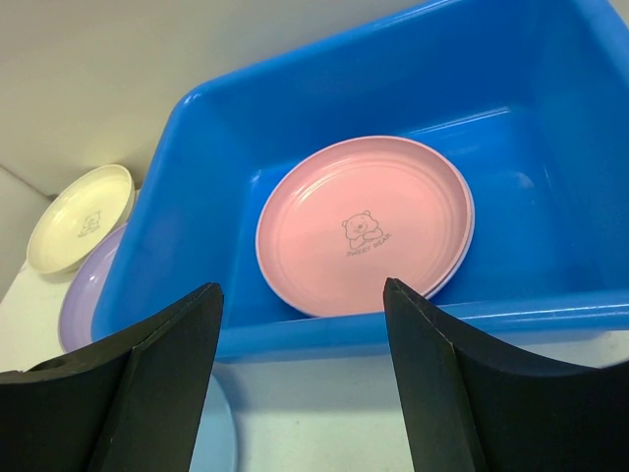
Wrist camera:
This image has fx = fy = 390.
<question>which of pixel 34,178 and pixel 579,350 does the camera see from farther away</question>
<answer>pixel 34,178</answer>
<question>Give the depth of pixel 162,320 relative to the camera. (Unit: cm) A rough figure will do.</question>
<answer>10 cm</answer>
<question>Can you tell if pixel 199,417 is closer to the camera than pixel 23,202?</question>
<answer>yes</answer>
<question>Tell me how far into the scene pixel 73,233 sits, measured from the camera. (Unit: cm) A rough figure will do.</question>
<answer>60 cm</answer>
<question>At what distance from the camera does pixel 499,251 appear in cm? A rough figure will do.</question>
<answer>32 cm</answer>
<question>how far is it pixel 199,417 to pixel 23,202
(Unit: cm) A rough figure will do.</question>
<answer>78 cm</answer>
